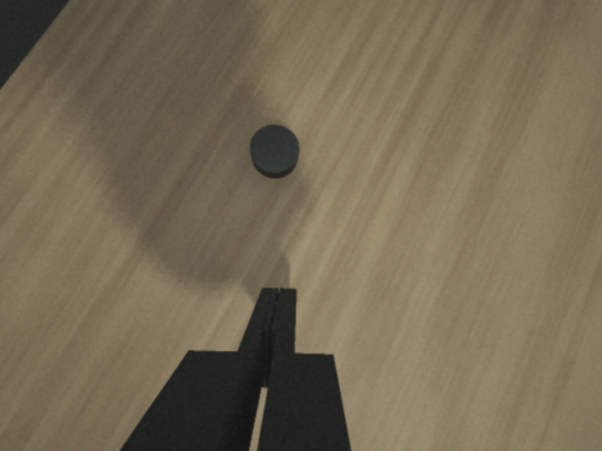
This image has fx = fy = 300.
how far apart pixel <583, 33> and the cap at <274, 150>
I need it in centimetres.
about 22.6 centimeters

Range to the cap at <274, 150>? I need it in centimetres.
about 16.2 centimeters

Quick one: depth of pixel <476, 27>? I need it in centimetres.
about 19.6 centimeters

